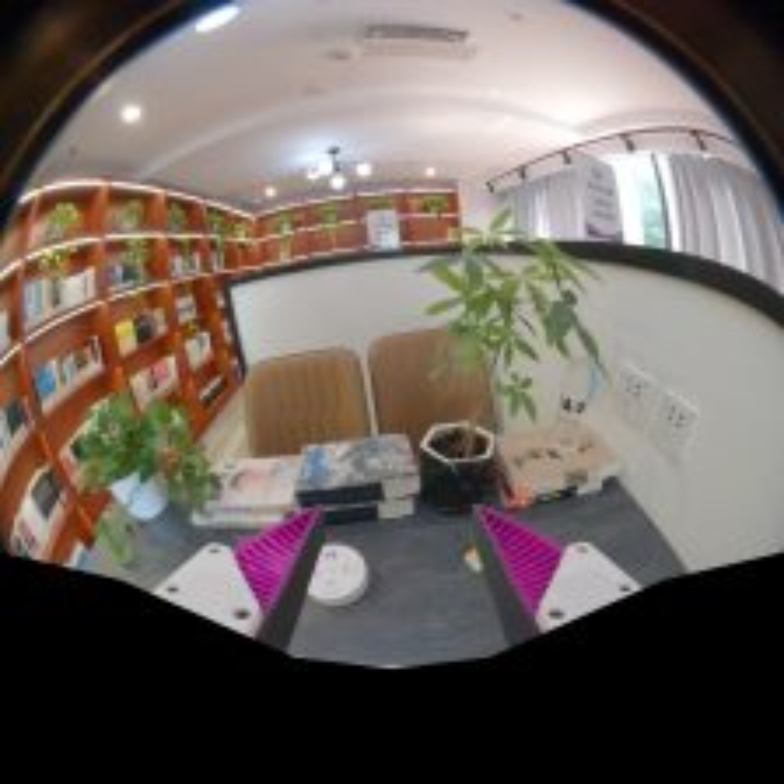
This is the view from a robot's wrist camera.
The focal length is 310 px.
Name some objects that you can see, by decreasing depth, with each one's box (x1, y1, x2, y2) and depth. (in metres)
1. potted green plant: [318, 206, 343, 248], 4.073 m
2. potted green plant: [168, 203, 189, 231], 1.912 m
3. white sign: [368, 210, 399, 248], 1.357 m
4. brown leather chair: [368, 329, 497, 455], 1.056 m
5. brown leather chair: [245, 350, 371, 458], 0.976 m
6. book: [298, 434, 420, 508], 0.500 m
7. clear plastic bottle: [553, 357, 592, 455], 0.460 m
8. white sign: [574, 150, 623, 242], 0.441 m
9. white wall socket: [616, 364, 654, 430], 0.408 m
10. white round device: [308, 546, 368, 606], 0.365 m

